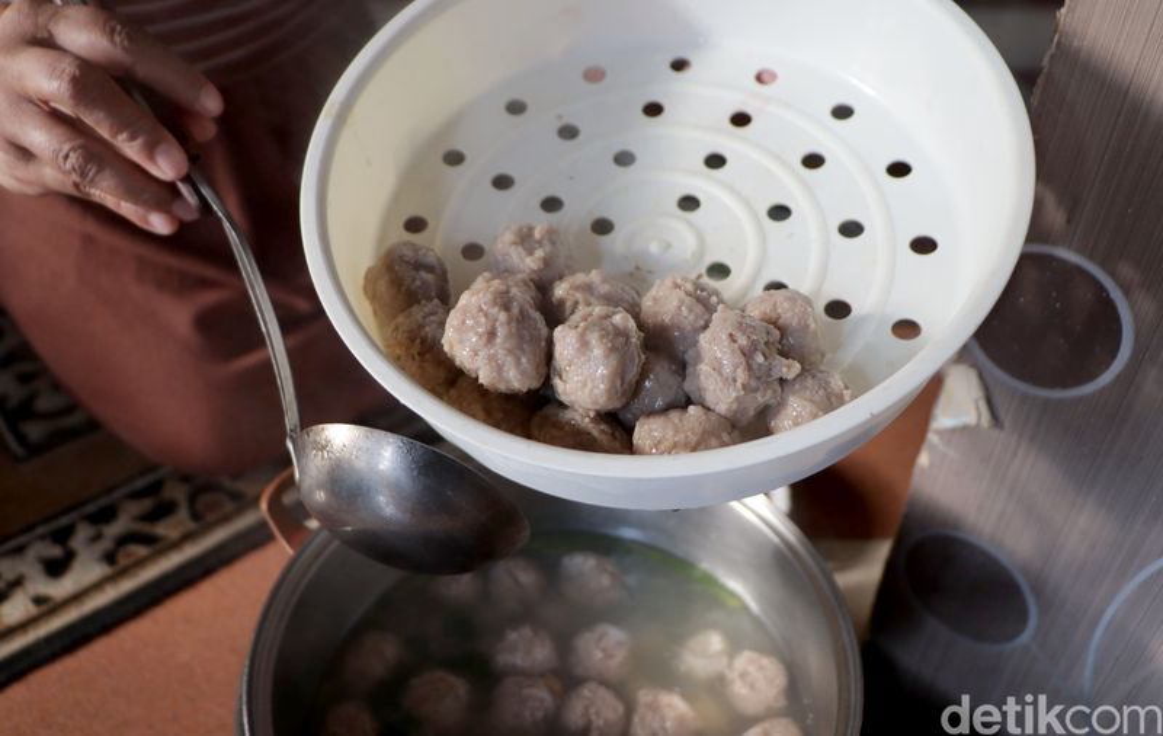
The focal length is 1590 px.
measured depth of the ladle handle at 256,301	599 mm
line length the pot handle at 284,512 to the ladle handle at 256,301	179 mm
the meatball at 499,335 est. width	42 mm
